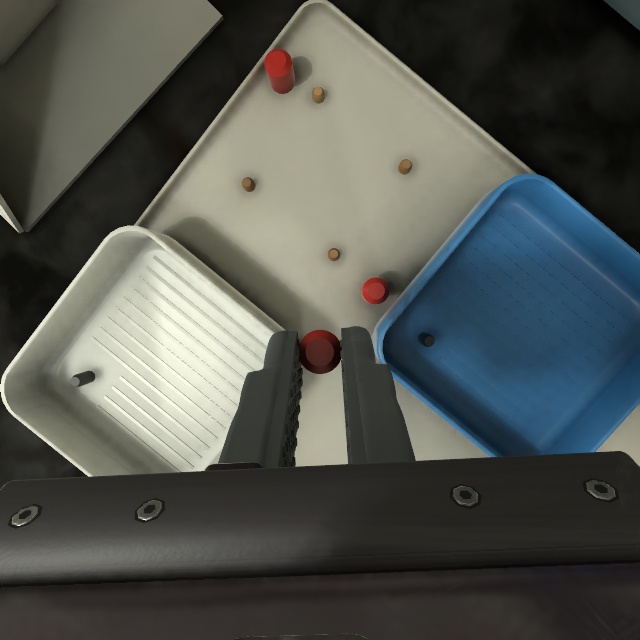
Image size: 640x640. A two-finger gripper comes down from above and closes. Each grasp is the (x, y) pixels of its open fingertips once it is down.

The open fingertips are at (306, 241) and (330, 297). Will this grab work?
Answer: No

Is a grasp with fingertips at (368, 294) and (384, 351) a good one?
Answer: No

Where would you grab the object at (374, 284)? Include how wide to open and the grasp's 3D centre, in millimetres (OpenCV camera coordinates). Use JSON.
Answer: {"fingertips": [[364, 262], [381, 320]], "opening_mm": 38, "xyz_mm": [34, -18, 268]}

